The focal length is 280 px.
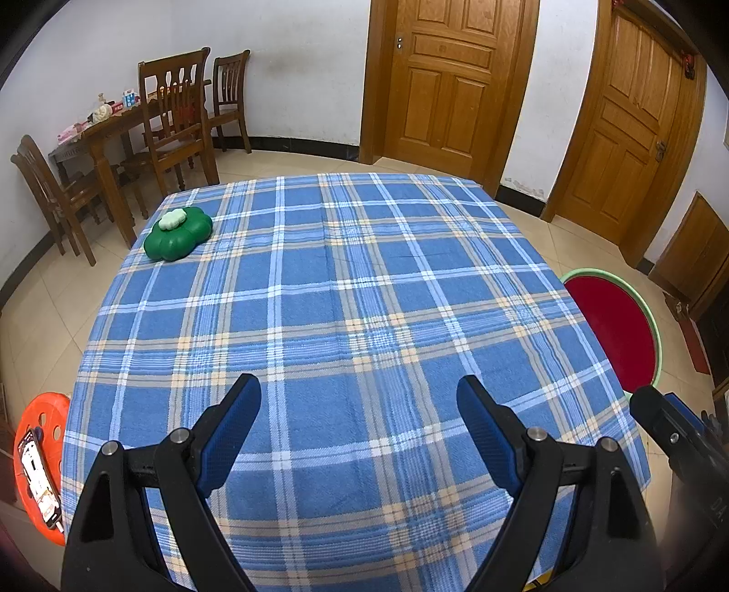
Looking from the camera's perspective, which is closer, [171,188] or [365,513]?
[365,513]

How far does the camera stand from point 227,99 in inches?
65.51

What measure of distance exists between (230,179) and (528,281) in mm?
1944

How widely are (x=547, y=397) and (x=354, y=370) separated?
0.169 metres

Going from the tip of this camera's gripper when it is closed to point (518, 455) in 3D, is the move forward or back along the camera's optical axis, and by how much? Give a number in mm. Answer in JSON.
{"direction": "back", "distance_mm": 69}

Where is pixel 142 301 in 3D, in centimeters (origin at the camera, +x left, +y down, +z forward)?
(23.7, 0.0, 23.5)

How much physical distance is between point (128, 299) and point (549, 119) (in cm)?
194.4

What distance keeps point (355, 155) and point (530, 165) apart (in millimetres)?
1213

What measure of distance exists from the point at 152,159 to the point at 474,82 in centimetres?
191.7

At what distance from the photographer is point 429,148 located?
5.822ft

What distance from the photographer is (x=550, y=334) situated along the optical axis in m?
0.237

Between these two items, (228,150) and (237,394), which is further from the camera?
(228,150)

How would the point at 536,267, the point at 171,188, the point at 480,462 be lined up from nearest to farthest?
the point at 480,462 → the point at 536,267 → the point at 171,188

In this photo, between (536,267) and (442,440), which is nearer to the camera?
(442,440)

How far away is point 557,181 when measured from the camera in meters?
1.358

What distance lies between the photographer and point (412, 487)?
5.94 inches

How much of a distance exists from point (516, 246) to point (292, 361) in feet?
1.036

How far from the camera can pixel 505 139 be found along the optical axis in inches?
52.61

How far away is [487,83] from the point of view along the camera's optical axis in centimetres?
126.2

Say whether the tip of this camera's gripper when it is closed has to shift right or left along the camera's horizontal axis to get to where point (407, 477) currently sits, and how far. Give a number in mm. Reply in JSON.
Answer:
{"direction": "right", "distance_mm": 30}

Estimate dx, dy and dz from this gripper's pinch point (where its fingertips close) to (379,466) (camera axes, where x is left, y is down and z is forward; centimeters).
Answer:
(-1.2, 7.4, 3.0)

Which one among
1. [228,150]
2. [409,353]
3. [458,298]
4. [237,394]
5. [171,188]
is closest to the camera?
[237,394]

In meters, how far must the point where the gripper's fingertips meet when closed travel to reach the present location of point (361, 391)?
0.073

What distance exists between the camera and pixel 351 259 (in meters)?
0.291

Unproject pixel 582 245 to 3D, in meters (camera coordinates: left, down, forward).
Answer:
(-1.508, -0.382, 1.445)

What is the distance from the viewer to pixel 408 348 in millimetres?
223

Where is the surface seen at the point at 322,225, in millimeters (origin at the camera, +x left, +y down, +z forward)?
(47, -92, 329)
